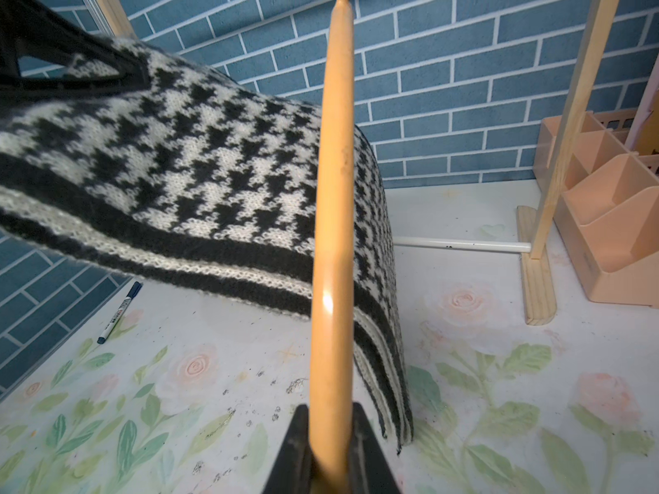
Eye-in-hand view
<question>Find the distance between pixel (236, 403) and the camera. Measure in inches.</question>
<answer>Roughly 13.4 in.</answer>
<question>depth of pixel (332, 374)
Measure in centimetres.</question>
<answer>Roughly 6.8 cm.</answer>
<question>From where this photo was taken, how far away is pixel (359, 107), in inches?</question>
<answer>Roughly 24.3 in.</answer>
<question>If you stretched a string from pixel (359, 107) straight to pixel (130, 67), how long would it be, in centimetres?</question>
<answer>Roughly 51.0 cm.</answer>
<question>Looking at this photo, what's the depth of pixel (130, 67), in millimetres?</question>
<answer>Roughly 177 mm.</answer>
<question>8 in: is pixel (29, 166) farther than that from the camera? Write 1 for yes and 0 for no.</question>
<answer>0</answer>
